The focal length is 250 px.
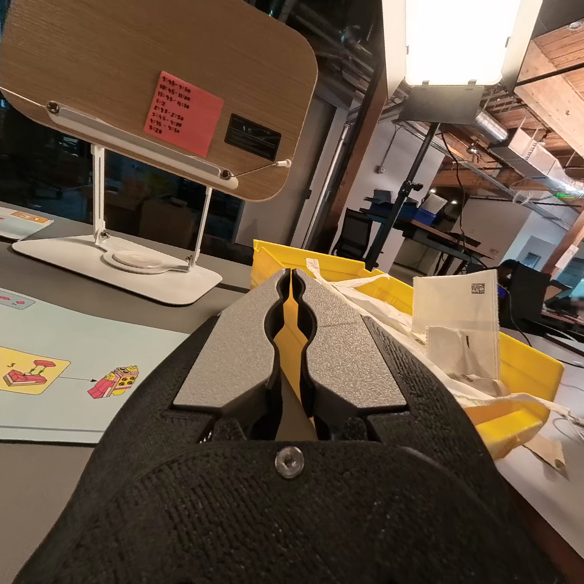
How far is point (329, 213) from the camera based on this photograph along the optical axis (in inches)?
111.87

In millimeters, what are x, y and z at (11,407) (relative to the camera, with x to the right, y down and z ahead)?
(-161, 66, 140)

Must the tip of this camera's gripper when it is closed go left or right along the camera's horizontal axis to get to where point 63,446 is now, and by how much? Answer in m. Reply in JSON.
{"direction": "left", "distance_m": 0.124}

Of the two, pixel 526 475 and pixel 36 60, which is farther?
pixel 36 60

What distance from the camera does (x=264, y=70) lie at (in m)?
0.33

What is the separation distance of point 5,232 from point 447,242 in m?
2.60

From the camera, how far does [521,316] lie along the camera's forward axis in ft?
5.26

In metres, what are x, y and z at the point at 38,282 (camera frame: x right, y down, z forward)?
(-0.263, -0.010, 0.255)

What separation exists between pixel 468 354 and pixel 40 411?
33.8 centimetres

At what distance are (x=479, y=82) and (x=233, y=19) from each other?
535 millimetres

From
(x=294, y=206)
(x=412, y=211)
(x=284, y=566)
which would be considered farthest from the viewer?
(x=294, y=206)

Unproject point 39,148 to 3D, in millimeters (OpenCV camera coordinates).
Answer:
(-2848, -1624, 2769)

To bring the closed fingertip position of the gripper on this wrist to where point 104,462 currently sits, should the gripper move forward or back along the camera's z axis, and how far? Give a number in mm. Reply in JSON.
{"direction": "back", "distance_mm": 100}

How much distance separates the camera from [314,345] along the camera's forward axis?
0.272ft

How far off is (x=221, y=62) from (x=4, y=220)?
1.222 ft

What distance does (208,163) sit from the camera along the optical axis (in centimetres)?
30.6

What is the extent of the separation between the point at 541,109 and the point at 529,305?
3314mm

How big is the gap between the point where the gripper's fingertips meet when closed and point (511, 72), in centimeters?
66.9

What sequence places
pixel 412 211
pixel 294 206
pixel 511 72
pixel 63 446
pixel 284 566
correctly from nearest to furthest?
1. pixel 284 566
2. pixel 63 446
3. pixel 511 72
4. pixel 412 211
5. pixel 294 206

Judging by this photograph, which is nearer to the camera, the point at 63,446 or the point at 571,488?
the point at 63,446

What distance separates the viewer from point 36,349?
0.18m

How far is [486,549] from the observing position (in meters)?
0.04

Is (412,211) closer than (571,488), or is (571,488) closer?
(571,488)

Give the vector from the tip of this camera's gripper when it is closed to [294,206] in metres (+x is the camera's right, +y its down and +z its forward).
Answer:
(0.049, -1.430, 3.963)

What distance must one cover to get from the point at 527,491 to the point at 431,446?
26.5cm

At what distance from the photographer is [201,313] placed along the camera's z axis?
311 millimetres

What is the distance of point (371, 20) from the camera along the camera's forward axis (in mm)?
2509
